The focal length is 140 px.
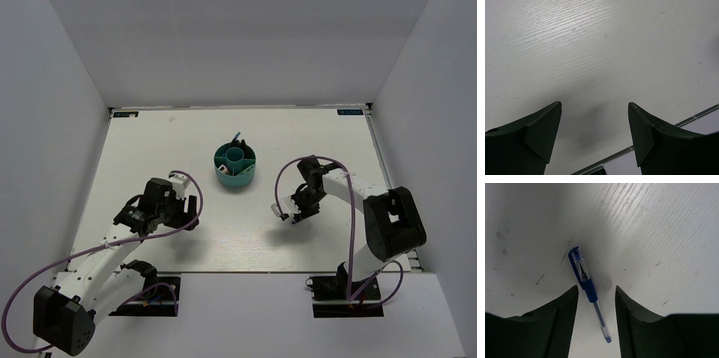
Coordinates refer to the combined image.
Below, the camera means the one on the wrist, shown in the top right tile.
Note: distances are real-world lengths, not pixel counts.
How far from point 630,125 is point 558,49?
0.14 metres

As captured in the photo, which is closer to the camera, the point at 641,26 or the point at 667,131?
the point at 667,131

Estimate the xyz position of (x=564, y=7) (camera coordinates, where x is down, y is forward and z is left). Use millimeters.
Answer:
(-112, 196, 47)

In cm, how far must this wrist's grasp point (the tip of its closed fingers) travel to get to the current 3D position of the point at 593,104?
8.8

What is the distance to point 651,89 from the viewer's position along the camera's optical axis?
255 mm

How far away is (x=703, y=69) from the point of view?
270 mm

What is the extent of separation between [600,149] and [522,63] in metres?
0.19

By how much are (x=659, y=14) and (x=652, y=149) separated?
0.22m

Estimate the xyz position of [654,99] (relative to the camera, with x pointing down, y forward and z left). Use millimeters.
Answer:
(18, 260, -100)

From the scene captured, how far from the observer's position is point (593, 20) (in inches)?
8.19

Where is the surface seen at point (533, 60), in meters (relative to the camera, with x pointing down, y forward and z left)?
(-0.041, 0.202, 0.094)

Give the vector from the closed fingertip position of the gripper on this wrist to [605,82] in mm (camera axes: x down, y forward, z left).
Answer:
(-27, 84, -16)

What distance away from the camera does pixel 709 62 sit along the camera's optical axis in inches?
10.62

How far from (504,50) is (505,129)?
6.20 inches

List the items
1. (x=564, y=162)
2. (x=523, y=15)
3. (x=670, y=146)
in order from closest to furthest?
1. (x=670, y=146)
2. (x=523, y=15)
3. (x=564, y=162)

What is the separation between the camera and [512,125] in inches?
3.29

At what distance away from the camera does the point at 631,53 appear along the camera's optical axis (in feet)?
0.76

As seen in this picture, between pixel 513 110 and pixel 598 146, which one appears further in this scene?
pixel 598 146

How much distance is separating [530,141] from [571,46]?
156mm

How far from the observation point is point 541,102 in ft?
0.71

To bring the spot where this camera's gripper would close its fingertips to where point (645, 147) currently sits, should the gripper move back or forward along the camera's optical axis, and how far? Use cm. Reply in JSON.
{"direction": "back", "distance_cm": 5.8}

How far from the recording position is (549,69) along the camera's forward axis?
210mm

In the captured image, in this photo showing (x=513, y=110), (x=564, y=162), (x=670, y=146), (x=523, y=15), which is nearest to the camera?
(x=670, y=146)

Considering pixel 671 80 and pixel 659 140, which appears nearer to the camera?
pixel 659 140

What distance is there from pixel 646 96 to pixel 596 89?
0.09 m

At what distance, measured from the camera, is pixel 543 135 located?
10.4 centimetres

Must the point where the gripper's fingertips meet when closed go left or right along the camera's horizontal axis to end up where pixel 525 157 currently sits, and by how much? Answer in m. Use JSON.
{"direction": "left", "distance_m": 0.036}
